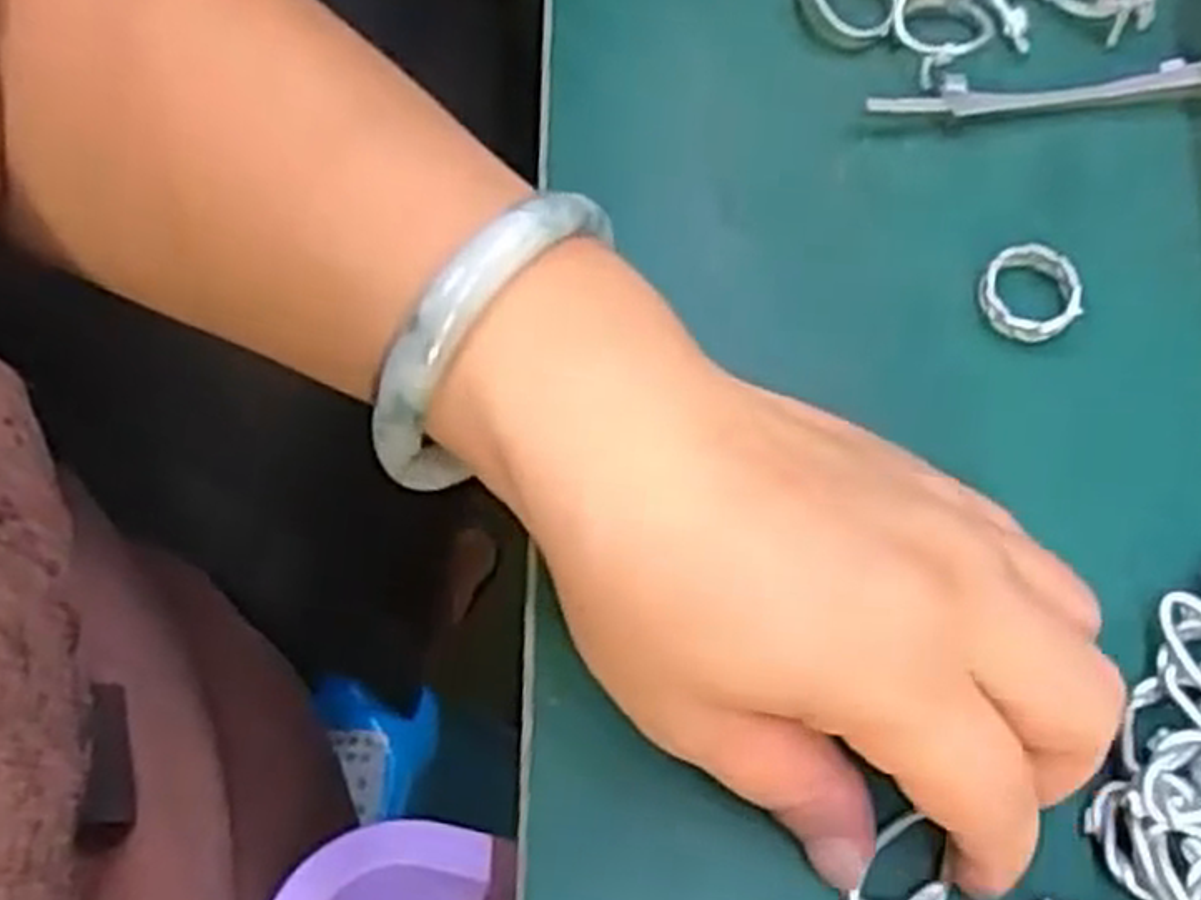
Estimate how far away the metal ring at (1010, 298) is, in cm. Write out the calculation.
Edges: (975, 295), (1084, 295)
Real size ≈ 2.7 cm
Size in pixels = 1084 − 975 = 109 px
Focal length ≈ 1250 px
Distance = focal length × real size ÷ size in pixels = 1250 × 2.7 ÷ 109 = 31.0 cm
